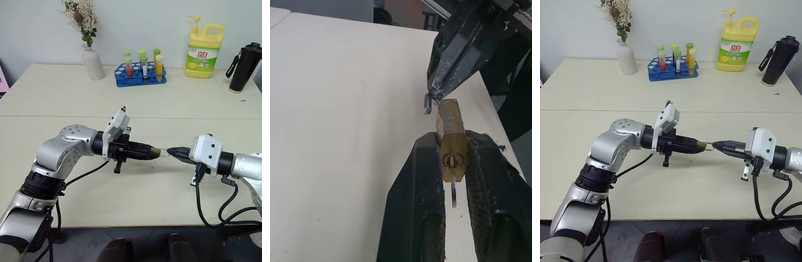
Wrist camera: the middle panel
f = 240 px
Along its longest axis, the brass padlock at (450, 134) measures 3.6 centimeters.
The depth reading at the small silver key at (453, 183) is 9.1 centimeters.
